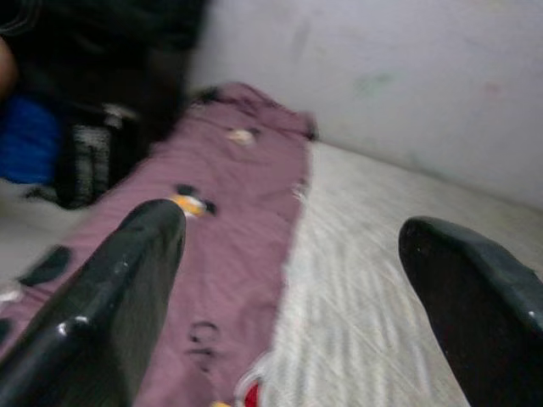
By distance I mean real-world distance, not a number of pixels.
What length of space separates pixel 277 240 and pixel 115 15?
0.752 metres

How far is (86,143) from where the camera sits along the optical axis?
3.863 feet

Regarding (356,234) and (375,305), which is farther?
(356,234)

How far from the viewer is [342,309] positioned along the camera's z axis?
0.667 meters

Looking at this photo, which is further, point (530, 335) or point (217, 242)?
point (217, 242)

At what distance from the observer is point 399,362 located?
1.957ft

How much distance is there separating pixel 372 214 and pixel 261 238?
17.37 inches

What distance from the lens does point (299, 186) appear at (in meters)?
0.995

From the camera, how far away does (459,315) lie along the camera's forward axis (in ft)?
0.244

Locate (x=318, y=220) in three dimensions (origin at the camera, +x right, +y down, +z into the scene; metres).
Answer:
(0.120, 0.042, 0.920)

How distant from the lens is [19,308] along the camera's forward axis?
474 millimetres

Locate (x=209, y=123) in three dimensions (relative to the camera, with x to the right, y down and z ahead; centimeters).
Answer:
(-22.0, -27.6, 117.9)

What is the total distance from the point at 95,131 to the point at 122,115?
4.56 inches

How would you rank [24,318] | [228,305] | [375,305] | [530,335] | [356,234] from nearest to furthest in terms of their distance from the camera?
[530,335]
[24,318]
[228,305]
[375,305]
[356,234]

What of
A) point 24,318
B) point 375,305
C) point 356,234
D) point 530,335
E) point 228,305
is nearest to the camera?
point 530,335

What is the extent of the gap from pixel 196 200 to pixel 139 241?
2.467 ft

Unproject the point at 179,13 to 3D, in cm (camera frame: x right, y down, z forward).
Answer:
(-26.5, -53.7, 96.8)

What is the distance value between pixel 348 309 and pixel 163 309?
2.086ft

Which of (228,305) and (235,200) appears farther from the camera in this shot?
(235,200)

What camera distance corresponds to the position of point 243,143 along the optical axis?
3.674 ft

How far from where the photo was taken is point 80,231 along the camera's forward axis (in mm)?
631

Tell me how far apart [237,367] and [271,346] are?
8.1 centimetres

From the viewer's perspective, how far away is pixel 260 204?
2.799 ft
